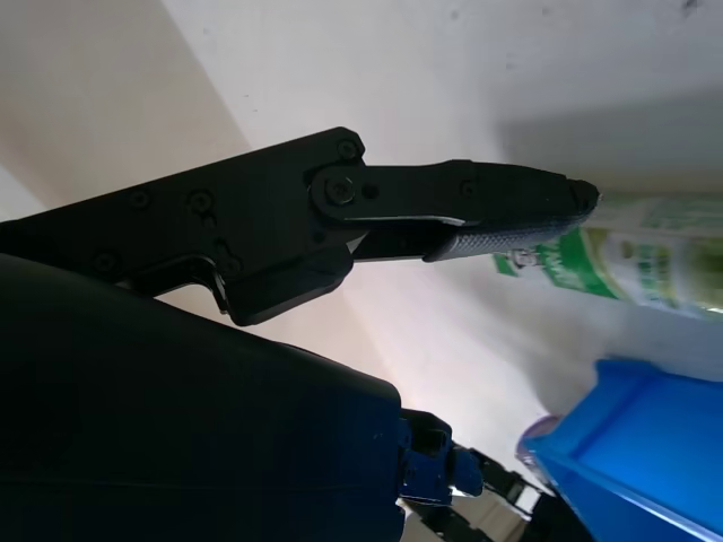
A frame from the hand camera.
Quick one: depth of the green box at (633, 264), in millimeters? A rough figure will do. Digits only. 156
Quick one: depth of the point at (260, 164), in millimeters? A rough figure will do. Digits only. 81
Quick one: depth of the point at (684, 347), in millimeters? A rough figure will do. Digits only. 213
Quick one: depth of the point at (599, 337), in millimeters? A rough figure will do. Digits only. 257
Quick one: depth of the point at (667, 489), in millimeters? A rough figure will do. Digits only. 175
Quick one: depth of the point at (662, 229), in millimeters? A rough figure will do. Digits only. 147
how about the point at (667, 57), is it farther than 270 millimeters from the camera No.
Camera-to-point at (297, 496) range, in millimeters? A rough figure will do. Digits only. 68
